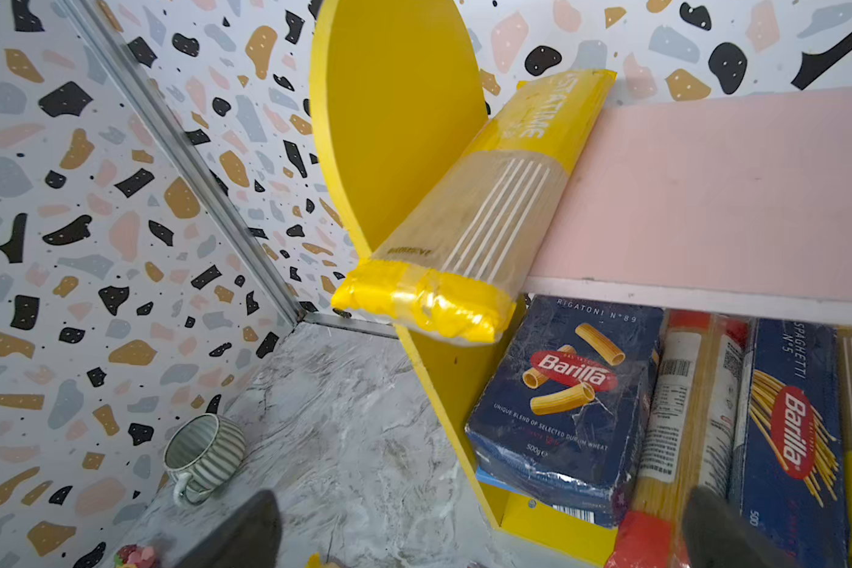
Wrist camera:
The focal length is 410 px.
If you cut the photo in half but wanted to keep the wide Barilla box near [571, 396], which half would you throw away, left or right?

left

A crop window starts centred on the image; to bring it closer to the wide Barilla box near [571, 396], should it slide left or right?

right

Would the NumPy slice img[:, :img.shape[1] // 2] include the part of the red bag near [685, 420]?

no

